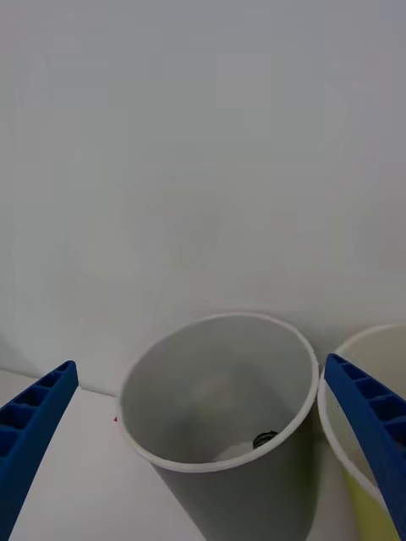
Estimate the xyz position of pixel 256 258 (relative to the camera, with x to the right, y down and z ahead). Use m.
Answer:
(0.063, -0.016, 0.371)

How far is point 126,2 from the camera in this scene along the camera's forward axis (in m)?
0.303

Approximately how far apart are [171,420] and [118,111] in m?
0.367

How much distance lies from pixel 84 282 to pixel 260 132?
0.359 metres

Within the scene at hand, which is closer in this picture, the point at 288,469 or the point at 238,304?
the point at 288,469

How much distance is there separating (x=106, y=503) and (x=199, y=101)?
1.802ft

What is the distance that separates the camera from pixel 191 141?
34.1cm

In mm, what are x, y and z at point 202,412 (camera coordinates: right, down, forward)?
(4, 190, 449)

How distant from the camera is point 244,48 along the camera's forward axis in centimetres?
28.1

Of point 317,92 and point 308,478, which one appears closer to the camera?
point 317,92

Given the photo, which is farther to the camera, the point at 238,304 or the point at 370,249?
the point at 238,304

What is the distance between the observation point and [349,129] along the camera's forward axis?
27.5 centimetres

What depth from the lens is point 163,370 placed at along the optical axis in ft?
1.356

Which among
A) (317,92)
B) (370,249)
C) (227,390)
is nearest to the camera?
(317,92)

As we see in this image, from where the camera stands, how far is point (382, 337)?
335mm

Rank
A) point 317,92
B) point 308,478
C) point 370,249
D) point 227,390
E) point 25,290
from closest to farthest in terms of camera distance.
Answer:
point 317,92
point 370,249
point 308,478
point 227,390
point 25,290

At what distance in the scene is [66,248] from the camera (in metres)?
0.508

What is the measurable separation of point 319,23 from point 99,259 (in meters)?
0.378

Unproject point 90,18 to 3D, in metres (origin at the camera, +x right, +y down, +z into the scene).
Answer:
(-0.107, -0.251, 0.323)

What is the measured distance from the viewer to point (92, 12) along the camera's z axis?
320 millimetres

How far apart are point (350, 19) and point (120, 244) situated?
339 millimetres

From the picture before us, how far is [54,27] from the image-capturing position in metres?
0.343

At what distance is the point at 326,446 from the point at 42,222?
53.6cm
